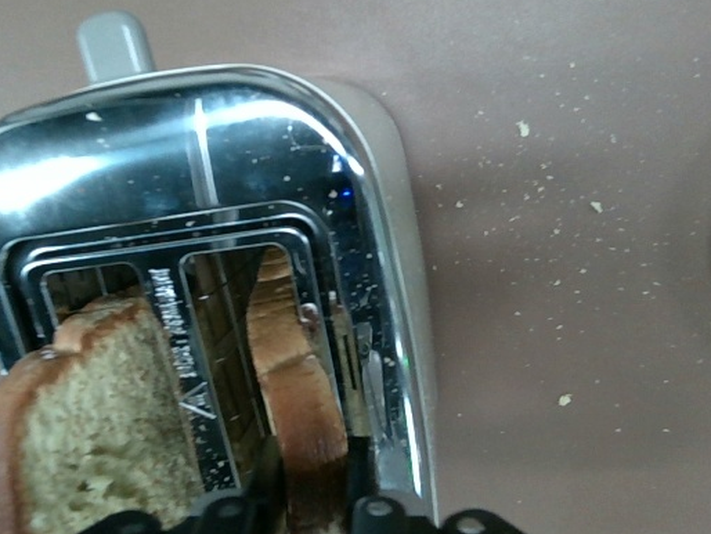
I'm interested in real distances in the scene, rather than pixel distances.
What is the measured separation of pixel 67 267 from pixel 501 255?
0.834ft

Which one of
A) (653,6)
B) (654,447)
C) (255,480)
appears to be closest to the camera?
(255,480)

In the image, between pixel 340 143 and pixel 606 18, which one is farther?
pixel 606 18

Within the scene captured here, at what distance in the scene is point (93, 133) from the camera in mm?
164

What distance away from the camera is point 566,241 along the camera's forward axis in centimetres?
33.9

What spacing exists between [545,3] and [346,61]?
0.118 meters

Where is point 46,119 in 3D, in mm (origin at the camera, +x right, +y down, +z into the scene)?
(-97, -46, 166)

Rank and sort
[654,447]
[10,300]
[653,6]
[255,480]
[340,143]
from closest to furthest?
[255,480] < [340,143] < [10,300] < [653,6] < [654,447]

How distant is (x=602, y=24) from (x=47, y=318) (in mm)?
315

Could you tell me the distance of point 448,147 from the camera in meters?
0.331

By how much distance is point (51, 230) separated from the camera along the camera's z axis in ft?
0.575

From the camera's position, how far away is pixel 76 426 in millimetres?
172

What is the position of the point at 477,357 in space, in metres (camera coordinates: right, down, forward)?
(0.084, 0.062, 0.369)

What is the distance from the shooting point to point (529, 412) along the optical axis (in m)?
0.377

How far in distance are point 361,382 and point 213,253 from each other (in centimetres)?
6.7

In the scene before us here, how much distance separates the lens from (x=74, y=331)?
0.601 feet

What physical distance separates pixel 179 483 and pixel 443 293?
20.9 cm

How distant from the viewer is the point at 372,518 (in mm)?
114

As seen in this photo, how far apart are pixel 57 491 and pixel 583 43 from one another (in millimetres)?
330

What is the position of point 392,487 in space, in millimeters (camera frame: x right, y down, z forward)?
(13, 79, 191)

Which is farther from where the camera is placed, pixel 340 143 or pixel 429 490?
pixel 429 490

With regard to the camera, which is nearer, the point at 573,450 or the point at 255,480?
the point at 255,480

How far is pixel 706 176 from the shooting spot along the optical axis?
1.042 ft
